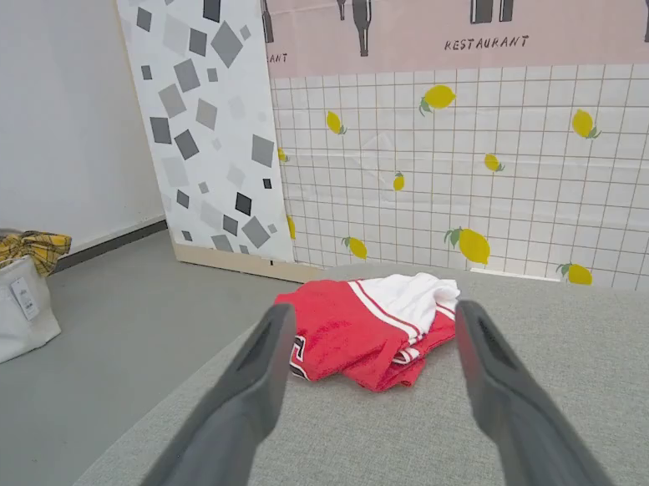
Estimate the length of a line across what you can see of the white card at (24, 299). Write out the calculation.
True size ≈ 11.4 cm
Edge pixels: (16, 281), (33, 317)
Size in pixels = √((33 - 16)² + (317 - 281)²) = 40 px
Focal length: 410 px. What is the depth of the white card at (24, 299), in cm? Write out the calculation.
Distance from the camera = focal length × true size / size in pixels = 410 × 11.4 / 40 = 116.8 cm
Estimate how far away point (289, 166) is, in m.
1.21
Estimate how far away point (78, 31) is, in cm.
150.3
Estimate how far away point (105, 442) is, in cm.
84.7
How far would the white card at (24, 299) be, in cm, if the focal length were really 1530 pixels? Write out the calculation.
Distance from the camera = focal length × true size / size in pixels = 1530 × 11.4 / 40 = 436.1 cm
